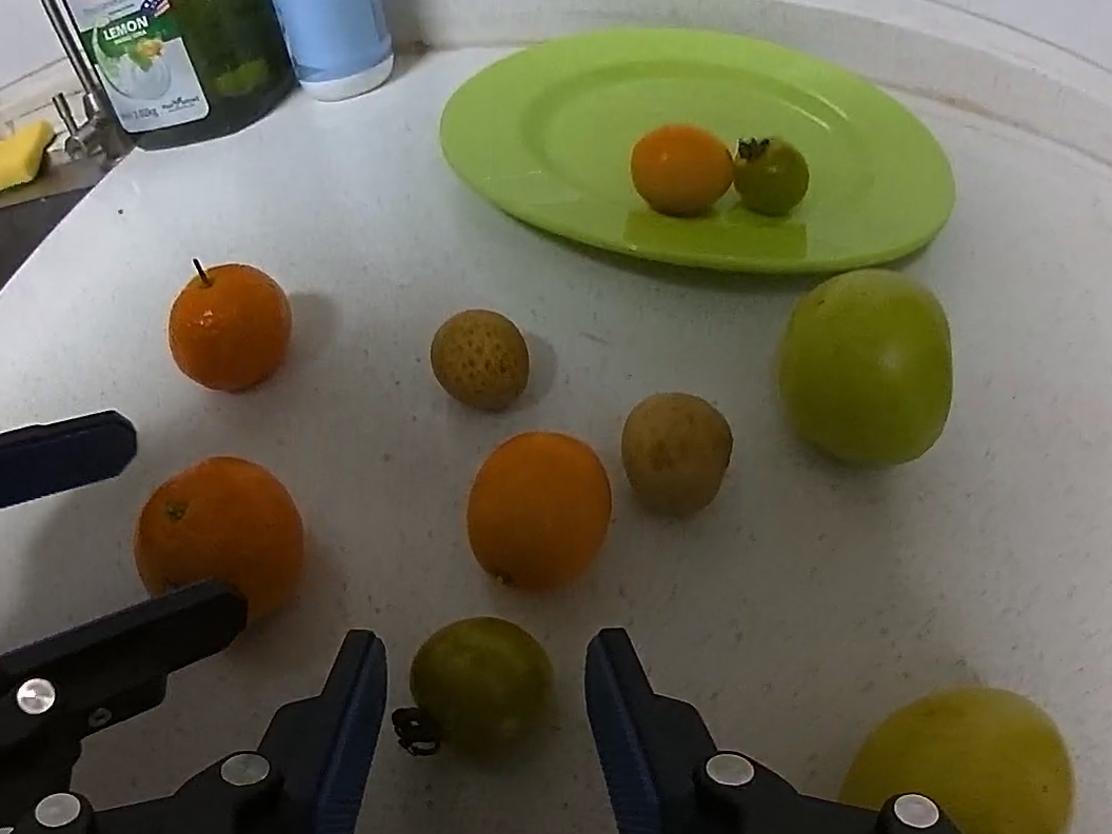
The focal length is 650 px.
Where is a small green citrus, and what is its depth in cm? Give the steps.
Position in the image: (482, 682)
Edge pixels: (431, 722), (537, 641)
Apparent span = √((537 − 431)² + (722 − 641)²) = 133 px
Physical span ≈ 2.6 cm
Depth = focal length × physical span / apparent span = 650 × 2.6 / 133 = 12.7 cm
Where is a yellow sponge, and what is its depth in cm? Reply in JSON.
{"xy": [11, 157], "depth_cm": 40.4}
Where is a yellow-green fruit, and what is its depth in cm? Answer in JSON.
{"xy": [958, 786], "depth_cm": 7.3}
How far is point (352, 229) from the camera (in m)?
0.243
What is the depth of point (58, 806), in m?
0.061
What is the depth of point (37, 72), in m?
0.418
